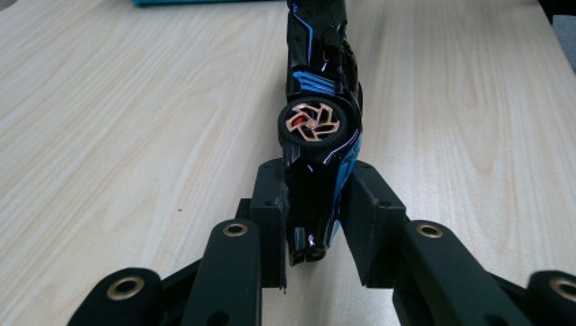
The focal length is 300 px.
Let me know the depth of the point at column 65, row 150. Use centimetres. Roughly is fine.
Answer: Approx. 18 cm.
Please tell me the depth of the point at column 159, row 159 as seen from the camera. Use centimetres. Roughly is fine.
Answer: Approx. 17 cm.
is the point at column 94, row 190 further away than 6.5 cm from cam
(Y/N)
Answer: Y.
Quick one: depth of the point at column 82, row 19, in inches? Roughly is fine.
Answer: Approx. 11 in.
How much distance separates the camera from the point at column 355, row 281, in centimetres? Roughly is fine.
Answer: Approx. 13 cm.
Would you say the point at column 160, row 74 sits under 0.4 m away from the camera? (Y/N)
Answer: Y.
